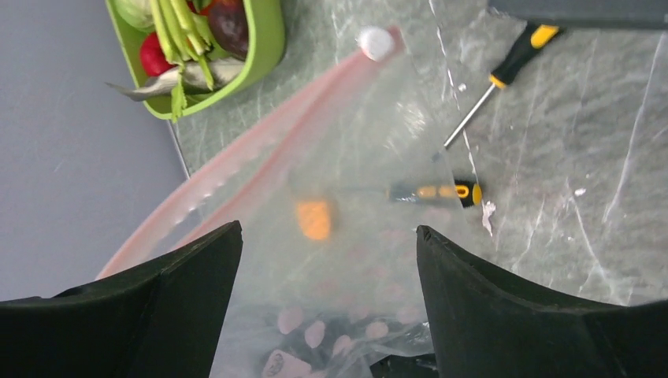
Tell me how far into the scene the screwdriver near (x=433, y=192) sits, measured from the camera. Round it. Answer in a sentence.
The distance between the camera and the screwdriver near (x=433, y=192) comes out to 0.38 meters.
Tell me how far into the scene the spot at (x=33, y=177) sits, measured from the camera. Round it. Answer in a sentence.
The distance between the camera and the spot at (x=33, y=177) comes out to 0.51 meters.
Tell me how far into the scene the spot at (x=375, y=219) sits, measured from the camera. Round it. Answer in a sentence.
The distance between the camera and the spot at (x=375, y=219) comes out to 0.43 meters.
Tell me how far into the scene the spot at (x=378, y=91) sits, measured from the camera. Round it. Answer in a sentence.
The distance between the camera and the spot at (x=378, y=91) comes out to 0.38 meters.
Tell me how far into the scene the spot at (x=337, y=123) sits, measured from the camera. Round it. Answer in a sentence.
The distance between the camera and the spot at (x=337, y=123) comes out to 0.43 meters.
